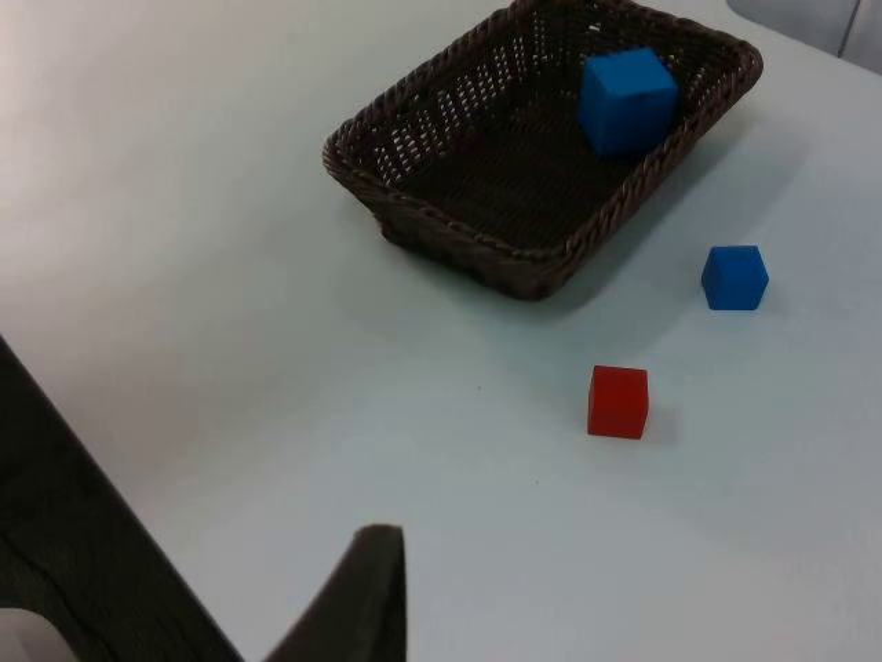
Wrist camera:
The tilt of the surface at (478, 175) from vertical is 90 degrees.
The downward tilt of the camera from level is 47 degrees.
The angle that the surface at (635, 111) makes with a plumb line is 3 degrees.
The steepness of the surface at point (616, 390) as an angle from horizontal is 12 degrees.
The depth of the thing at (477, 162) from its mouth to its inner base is 57mm.
